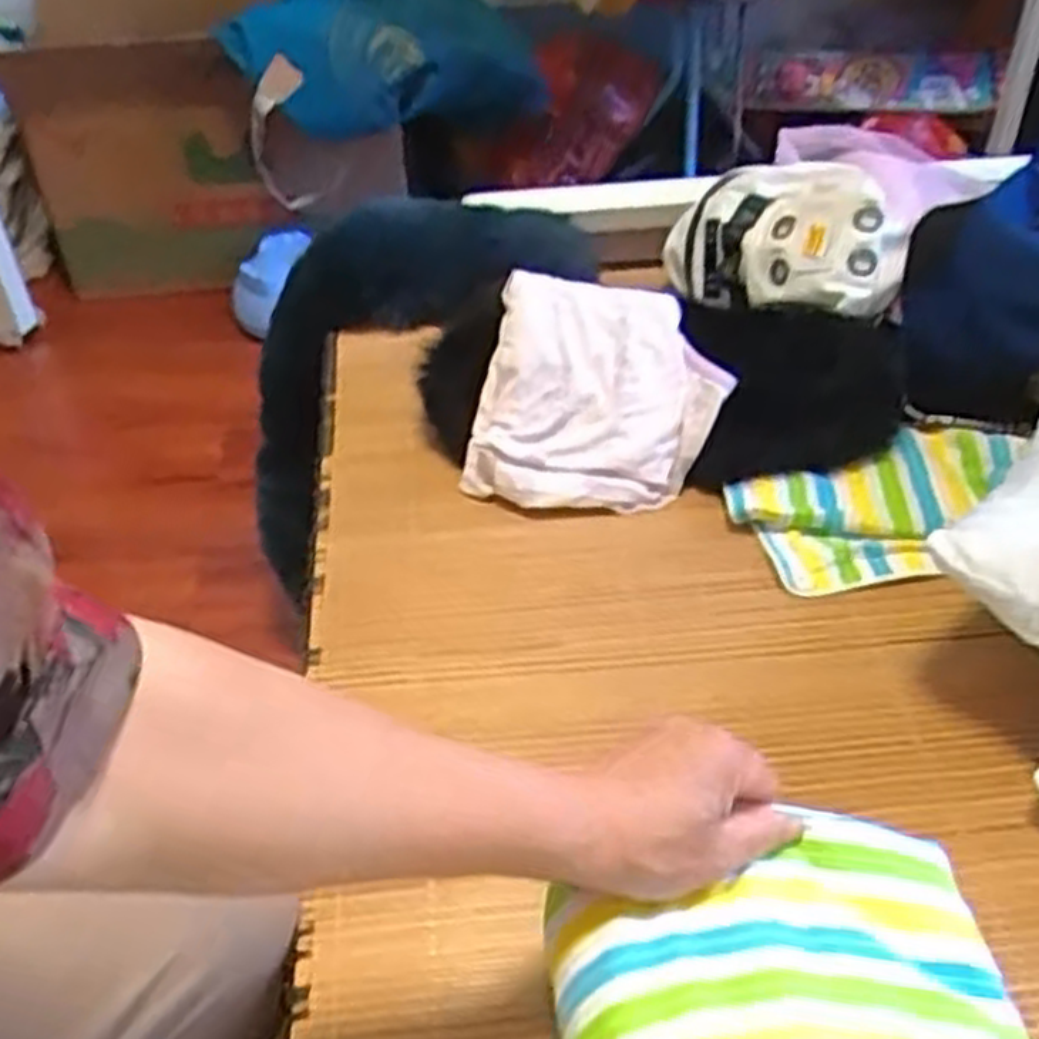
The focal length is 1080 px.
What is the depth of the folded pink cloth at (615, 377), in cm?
80.7
